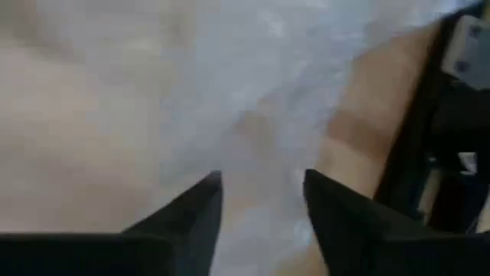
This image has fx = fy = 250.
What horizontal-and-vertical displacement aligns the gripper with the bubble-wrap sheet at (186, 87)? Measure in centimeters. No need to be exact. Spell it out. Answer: left by five centimetres; up by three centimetres
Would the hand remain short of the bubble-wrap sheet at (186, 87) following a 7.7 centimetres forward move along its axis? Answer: no
